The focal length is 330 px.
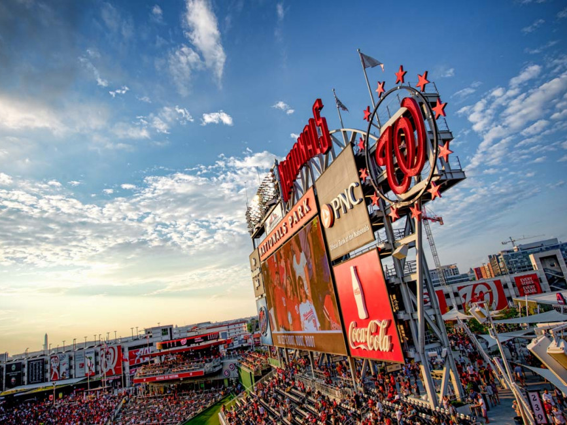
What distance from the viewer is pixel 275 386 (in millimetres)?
28241

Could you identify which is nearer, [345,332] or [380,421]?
[380,421]

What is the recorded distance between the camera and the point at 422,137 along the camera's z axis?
1174cm

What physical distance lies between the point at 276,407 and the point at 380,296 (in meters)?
14.5

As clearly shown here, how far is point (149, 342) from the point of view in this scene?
64787mm

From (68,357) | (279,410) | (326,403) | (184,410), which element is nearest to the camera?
(326,403)

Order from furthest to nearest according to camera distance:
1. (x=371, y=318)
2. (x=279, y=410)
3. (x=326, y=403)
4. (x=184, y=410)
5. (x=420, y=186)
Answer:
(x=184, y=410), (x=279, y=410), (x=326, y=403), (x=371, y=318), (x=420, y=186)

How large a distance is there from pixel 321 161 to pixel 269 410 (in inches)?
725

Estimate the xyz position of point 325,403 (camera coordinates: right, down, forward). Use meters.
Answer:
(2.33, 10.62, 18.68)

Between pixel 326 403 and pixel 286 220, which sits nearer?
pixel 326 403

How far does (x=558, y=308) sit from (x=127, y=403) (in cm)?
4905

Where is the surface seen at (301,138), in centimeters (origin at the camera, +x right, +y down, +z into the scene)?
(122, -506, 2307)

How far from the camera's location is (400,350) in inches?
532

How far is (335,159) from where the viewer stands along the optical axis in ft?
59.3

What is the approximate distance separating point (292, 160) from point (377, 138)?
10075 mm

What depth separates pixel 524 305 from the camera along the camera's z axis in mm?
37575

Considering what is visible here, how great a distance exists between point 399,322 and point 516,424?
5009mm

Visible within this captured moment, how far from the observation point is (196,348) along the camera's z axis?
5027cm

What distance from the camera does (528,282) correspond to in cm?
5367

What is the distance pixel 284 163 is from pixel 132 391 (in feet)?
156

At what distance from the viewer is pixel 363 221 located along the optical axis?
15.6 m

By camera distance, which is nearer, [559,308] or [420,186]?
[420,186]

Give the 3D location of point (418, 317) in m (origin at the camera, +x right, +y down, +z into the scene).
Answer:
(5.46, 4.26, 13.66)
